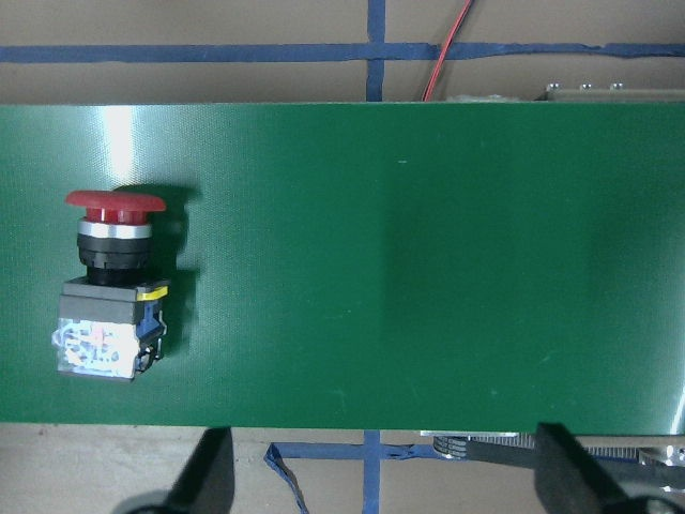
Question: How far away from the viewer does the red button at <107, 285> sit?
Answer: It's 21.2 centimeters away.

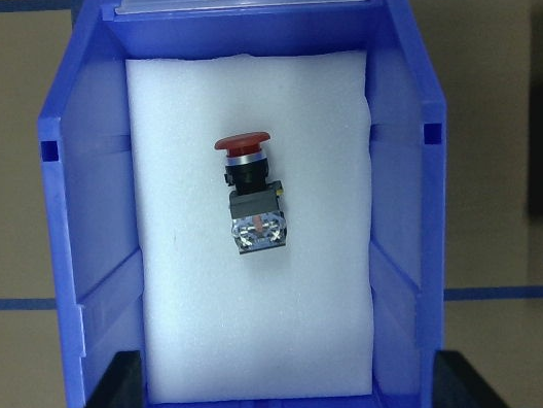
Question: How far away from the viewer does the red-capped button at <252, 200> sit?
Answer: It's 31.6 centimeters away.

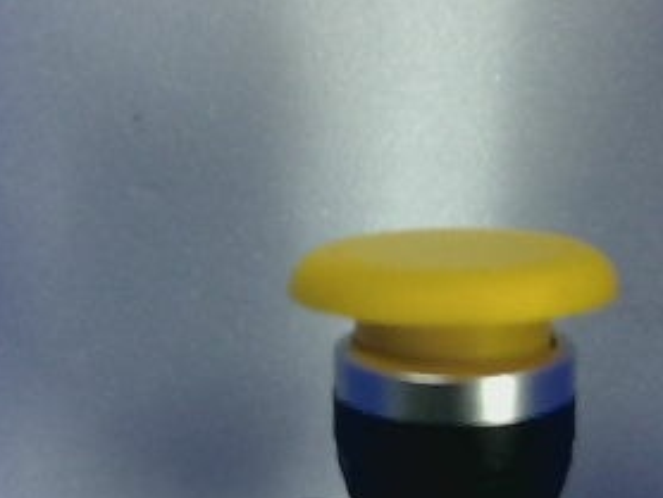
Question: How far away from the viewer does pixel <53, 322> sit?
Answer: It's 19.4 centimeters away.

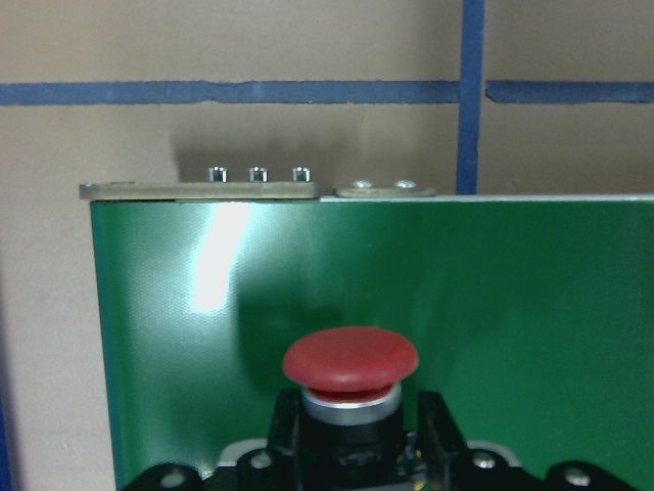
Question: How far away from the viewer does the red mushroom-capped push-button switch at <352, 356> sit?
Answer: It's 13.9 centimeters away.

